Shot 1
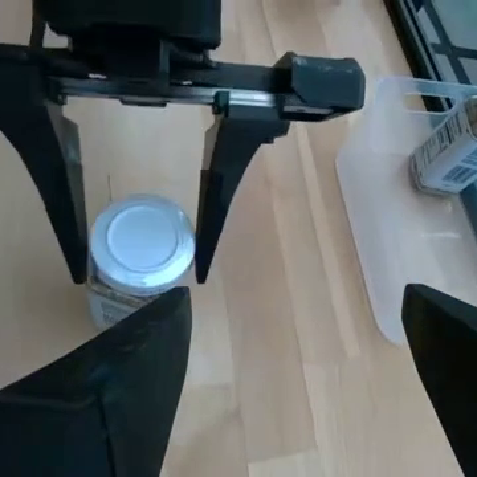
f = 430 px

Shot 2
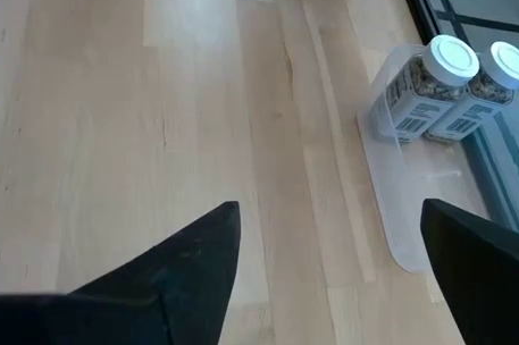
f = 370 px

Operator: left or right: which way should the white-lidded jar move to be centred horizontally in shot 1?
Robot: right
